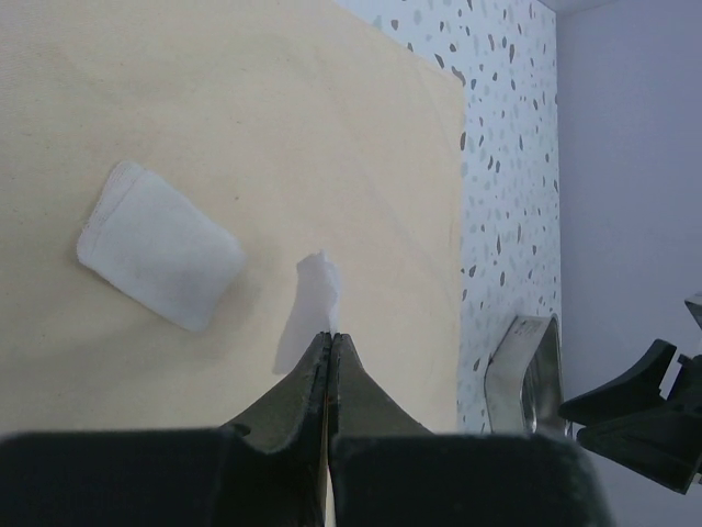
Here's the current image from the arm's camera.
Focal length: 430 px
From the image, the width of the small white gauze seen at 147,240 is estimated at 2.6 inches.
